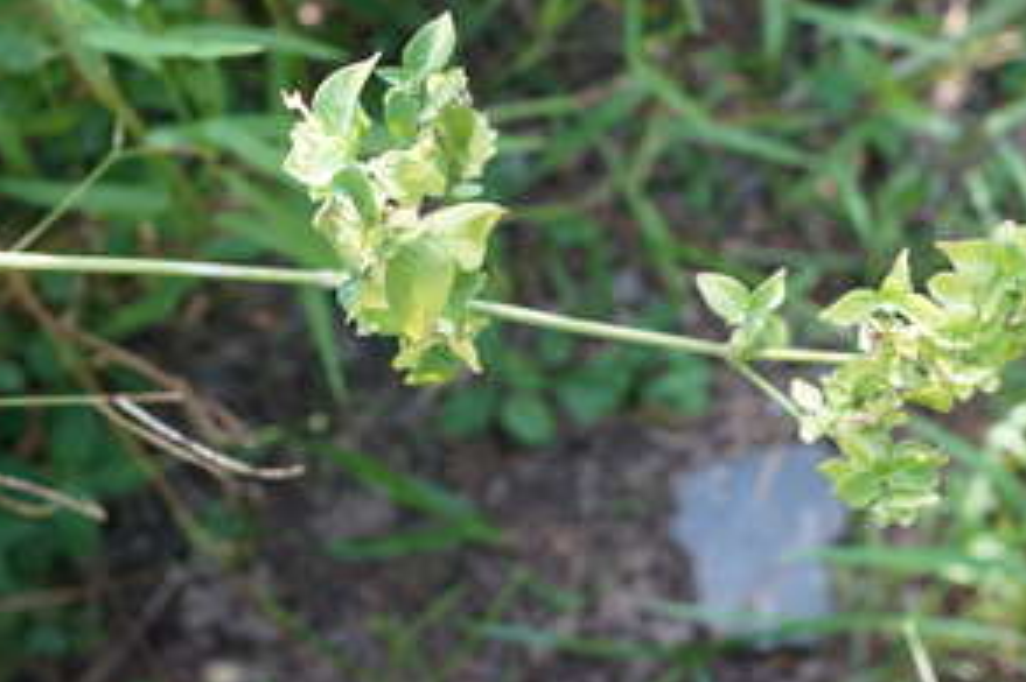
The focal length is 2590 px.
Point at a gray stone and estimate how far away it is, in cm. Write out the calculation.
Location: (758, 536)
Endpoints: (758, 452), (758, 634)
Span in pixels = 634 − 452 = 182 px
Physical span ≈ 8.0 cm
Distance from the camera = focal length × physical span / span in pixels = 2590 × 8.0 / 182 = 113.8 cm
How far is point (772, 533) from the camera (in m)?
1.137
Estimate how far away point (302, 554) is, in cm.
113.5
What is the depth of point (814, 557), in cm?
109.8
